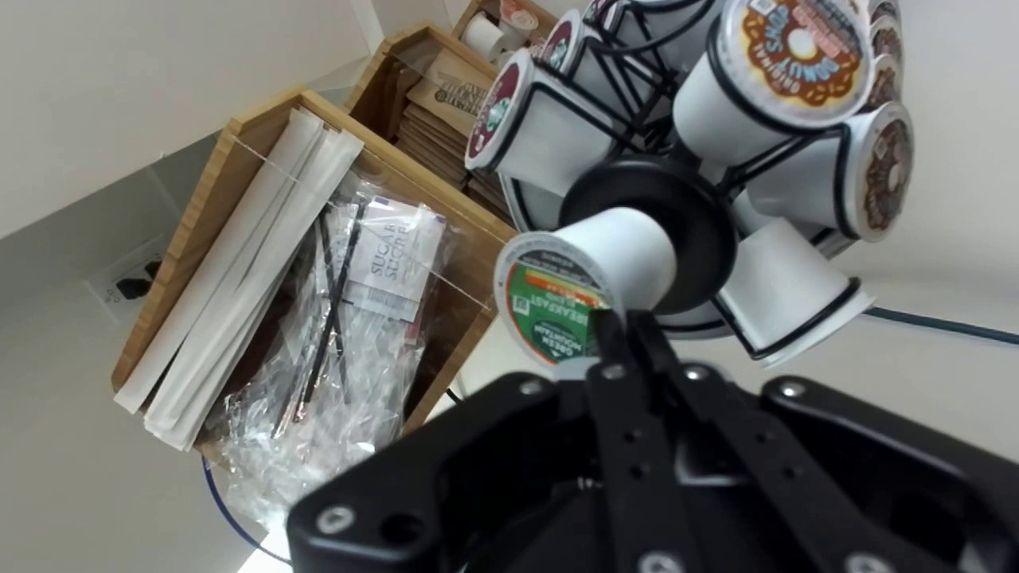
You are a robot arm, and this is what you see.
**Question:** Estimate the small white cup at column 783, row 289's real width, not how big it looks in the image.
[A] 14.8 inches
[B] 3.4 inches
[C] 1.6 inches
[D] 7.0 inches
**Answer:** C

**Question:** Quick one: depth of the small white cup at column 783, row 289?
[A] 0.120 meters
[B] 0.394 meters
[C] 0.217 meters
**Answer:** C

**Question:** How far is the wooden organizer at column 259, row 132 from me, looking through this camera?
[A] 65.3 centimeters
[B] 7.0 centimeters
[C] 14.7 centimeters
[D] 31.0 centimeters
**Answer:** D

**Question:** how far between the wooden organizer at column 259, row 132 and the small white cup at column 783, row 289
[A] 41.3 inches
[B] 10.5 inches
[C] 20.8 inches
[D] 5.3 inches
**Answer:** B

